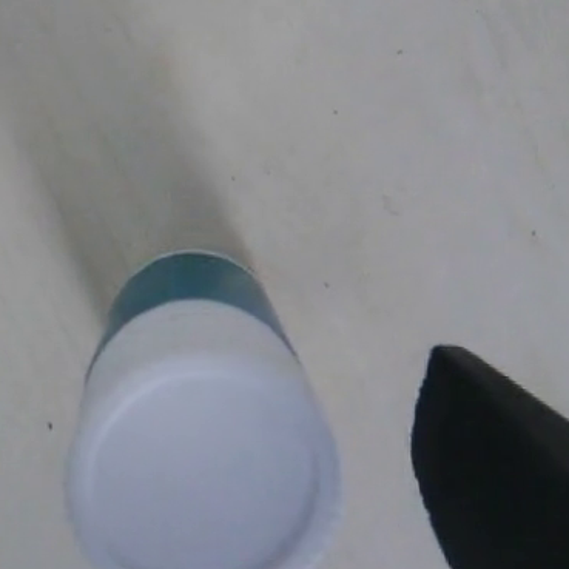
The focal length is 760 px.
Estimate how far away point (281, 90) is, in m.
0.166
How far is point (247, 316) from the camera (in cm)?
11.5
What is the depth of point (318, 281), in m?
0.170
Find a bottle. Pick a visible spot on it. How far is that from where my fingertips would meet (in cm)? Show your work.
Where the fingertips would meet: pixel (171, 398), depth ≈ 12.0 cm
Bottle: pixel (207, 464), depth ≈ 9.7 cm
Forward = object depth - fingertip depth = 9.7 - 12.0 = -2.3 cm
Right of the fingertips ≈ 0.5 cm
Down from the fingertips ≈ 0.2 cm
Total distance = √(forward² + right² + down²) = √((-2.3)² + 0.5² + 0.2²) = 2.4 cm
